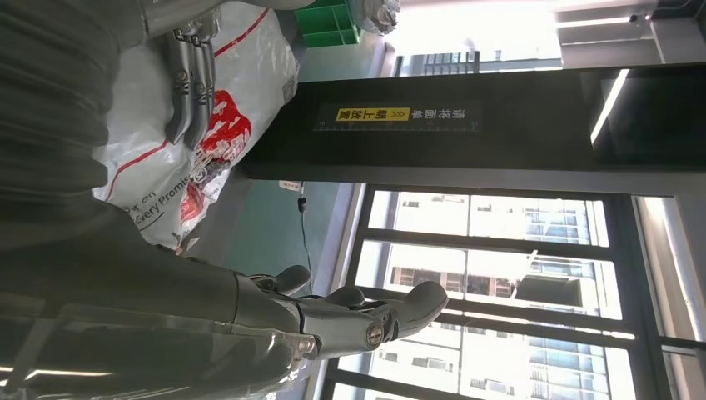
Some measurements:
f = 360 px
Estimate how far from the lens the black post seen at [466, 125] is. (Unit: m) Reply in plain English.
In this image, the depth of the black post seen at [466, 125] is roughly 0.400 meters.

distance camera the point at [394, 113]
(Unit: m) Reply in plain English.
The point at [394, 113] has a depth from the camera of 0.436 meters.

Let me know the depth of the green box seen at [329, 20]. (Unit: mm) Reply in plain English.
Relative to the camera, the green box seen at [329, 20] sits at a depth of 580 millimeters.

